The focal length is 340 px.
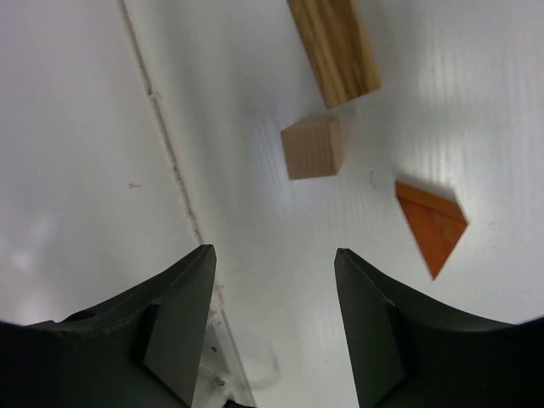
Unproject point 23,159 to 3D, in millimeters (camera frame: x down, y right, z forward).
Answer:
(-43, -225, 291)

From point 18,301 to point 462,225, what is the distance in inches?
18.17

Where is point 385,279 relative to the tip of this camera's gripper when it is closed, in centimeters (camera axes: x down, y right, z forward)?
(0.0, 3.6, -4.6)

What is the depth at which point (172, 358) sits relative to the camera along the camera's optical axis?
9.1 centimetres

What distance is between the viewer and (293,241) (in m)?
0.247

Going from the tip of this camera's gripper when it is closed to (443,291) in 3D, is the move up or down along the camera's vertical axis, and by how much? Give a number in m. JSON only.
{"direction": "down", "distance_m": 0.035}

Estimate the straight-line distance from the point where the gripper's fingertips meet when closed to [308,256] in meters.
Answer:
0.103

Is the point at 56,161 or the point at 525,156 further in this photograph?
the point at 56,161

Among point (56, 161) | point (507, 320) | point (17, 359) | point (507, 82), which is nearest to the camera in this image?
point (17, 359)

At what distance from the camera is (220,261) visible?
27.5 centimetres

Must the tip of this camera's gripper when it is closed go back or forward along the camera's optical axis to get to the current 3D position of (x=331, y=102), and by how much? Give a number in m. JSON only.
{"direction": "forward", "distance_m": 0.027}

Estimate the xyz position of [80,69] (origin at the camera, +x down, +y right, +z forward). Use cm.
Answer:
(-10.0, -14.3, 23.9)

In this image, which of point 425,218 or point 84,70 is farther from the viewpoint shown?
point 84,70

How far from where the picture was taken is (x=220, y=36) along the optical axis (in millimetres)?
208

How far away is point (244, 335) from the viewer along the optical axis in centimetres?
29.9

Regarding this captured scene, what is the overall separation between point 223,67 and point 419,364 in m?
0.204

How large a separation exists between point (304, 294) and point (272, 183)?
0.093 metres

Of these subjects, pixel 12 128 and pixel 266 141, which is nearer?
pixel 266 141

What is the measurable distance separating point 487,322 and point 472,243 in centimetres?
16.1

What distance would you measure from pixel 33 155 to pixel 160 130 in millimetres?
135

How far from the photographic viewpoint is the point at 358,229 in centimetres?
22.8

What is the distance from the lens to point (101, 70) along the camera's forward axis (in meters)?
0.234

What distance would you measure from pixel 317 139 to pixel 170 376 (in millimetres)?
136

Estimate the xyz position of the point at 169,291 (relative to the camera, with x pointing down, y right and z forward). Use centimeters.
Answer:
(2.3, -3.0, 9.3)

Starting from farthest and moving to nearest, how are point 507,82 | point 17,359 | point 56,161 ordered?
point 56,161 > point 507,82 > point 17,359

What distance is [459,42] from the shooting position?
0.566ft

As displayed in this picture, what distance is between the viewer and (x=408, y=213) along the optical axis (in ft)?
0.605
